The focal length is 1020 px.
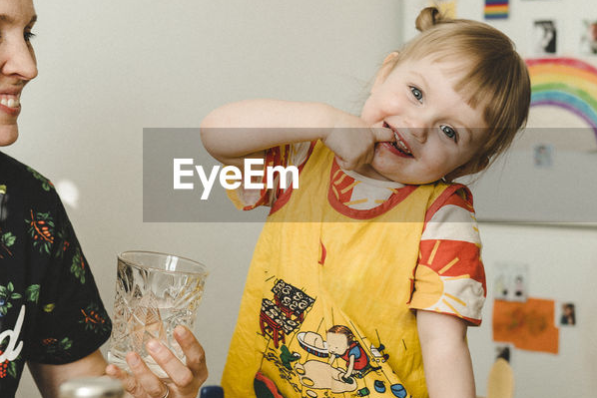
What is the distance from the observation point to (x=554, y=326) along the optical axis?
8.60 feet

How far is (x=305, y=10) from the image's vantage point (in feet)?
8.75

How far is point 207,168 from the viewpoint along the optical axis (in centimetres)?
244

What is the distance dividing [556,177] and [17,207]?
155 cm

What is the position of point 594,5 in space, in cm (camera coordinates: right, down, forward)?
(75, -49, 255)

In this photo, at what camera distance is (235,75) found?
8.11 ft

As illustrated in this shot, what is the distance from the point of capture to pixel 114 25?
2191 mm

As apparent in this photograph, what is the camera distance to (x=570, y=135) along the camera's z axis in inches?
102

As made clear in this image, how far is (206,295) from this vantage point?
2.42 meters

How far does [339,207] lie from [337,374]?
0.26 m

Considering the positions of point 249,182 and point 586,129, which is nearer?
point 249,182

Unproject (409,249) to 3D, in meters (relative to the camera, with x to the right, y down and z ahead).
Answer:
(0.16, 0.07, 1.46)

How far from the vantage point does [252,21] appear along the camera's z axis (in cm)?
252

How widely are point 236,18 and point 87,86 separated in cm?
49

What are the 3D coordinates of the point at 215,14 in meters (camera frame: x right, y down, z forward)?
(-0.20, -0.44, 2.42)

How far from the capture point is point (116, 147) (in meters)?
2.20

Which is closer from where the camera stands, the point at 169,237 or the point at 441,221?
the point at 441,221

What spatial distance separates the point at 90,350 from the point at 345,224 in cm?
43

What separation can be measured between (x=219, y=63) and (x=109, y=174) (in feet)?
1.39

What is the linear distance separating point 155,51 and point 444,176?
3.11 feet

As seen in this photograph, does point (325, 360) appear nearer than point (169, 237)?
Yes
